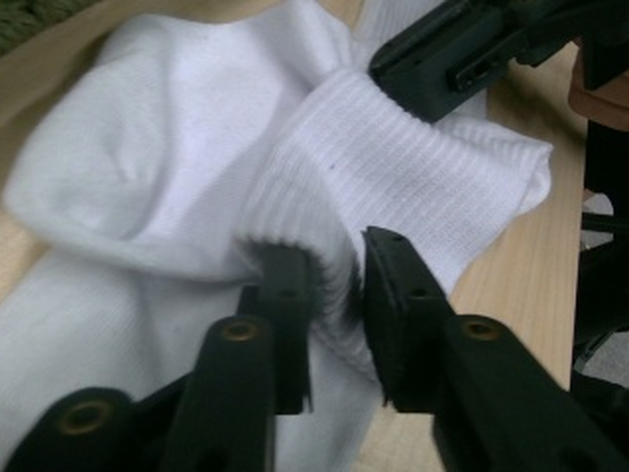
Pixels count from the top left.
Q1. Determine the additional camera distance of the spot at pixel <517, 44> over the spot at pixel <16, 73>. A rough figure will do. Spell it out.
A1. four centimetres

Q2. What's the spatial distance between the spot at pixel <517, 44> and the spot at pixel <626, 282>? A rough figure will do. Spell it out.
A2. thirty-one centimetres

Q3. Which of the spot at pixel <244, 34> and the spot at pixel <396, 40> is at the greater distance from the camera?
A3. the spot at pixel <396, 40>

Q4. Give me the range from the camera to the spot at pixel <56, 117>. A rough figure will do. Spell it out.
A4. eight centimetres

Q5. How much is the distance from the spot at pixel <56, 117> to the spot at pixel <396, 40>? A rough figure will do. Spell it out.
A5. eleven centimetres

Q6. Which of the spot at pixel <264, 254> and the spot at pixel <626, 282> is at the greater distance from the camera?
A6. the spot at pixel <626, 282>

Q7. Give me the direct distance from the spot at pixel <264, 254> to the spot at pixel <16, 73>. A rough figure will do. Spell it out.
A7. eight centimetres

